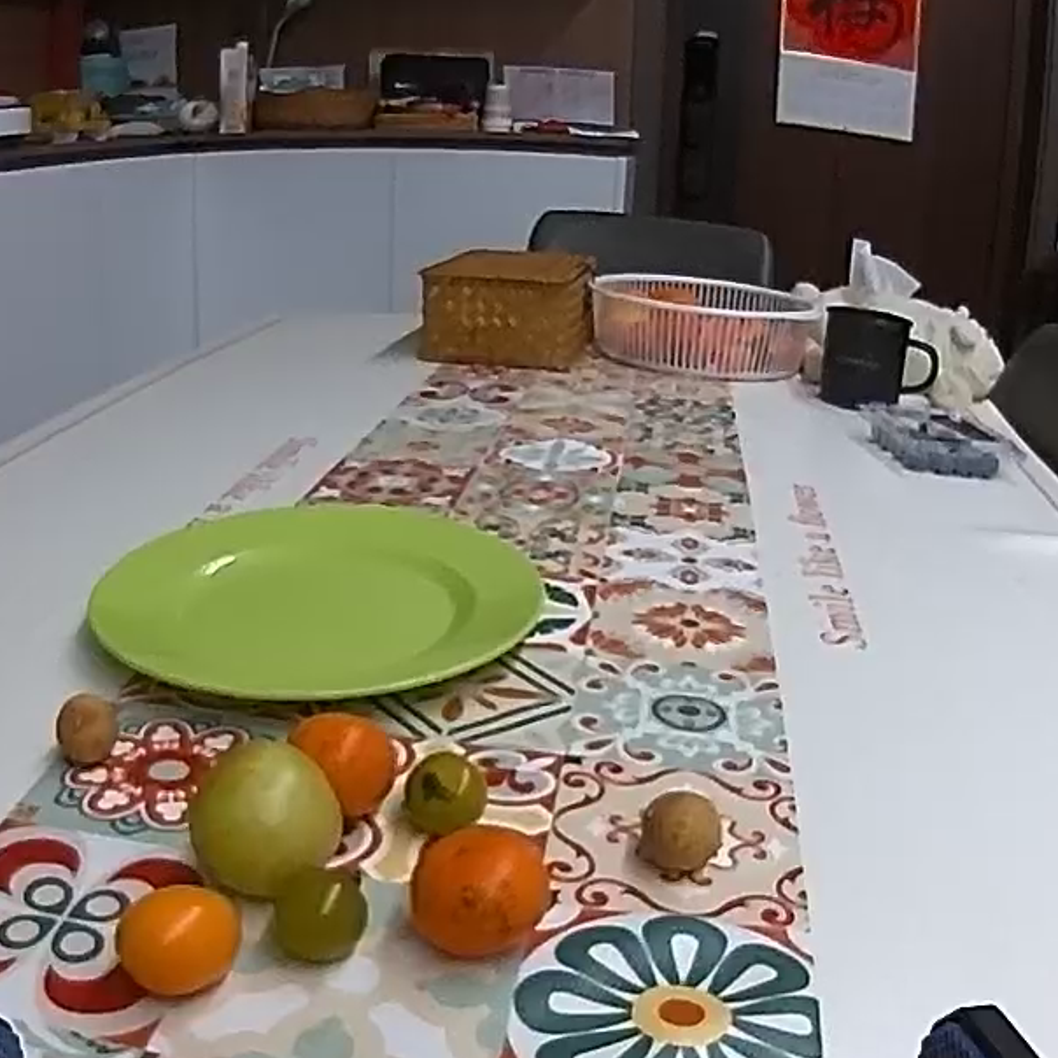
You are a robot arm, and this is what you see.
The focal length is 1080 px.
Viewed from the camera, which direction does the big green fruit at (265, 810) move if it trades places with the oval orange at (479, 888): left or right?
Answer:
right
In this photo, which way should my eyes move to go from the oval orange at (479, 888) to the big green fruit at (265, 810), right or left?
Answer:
left
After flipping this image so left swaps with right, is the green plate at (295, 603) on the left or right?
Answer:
right
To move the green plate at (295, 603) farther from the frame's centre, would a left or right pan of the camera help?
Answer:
right
